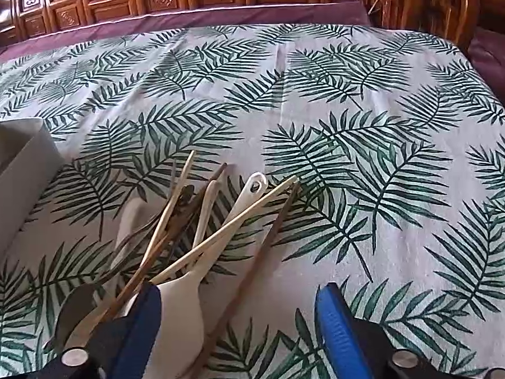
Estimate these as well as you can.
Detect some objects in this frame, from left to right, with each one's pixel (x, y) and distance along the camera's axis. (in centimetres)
1. white ladle: [77, 305], 21.4 cm
2. brown wooden chopstick: [175, 227], 25.8 cm

